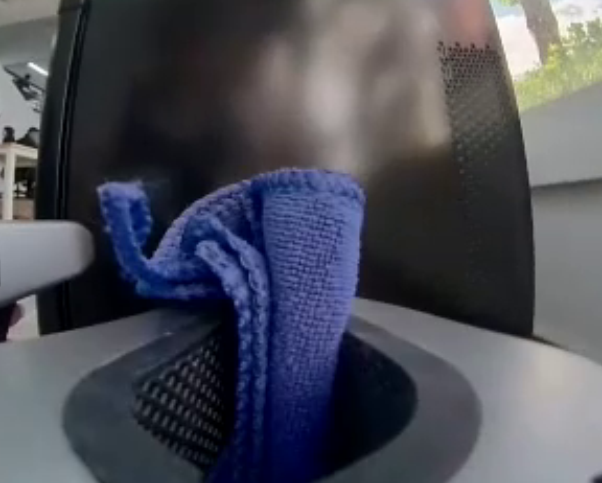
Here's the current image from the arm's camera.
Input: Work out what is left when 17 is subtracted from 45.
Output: Subtracting 17 from 45 leaves 28.
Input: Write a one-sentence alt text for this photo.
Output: A blue cloth is tucked into a dark recessed holder in a grey surface, with a glossy black panel behind it.
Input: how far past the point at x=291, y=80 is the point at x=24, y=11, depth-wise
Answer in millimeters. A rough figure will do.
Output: 2226 mm.
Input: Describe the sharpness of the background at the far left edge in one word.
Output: Blurry
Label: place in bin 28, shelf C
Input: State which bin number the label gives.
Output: The label gives bin 28.
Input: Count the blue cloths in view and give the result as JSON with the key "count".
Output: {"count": 1}
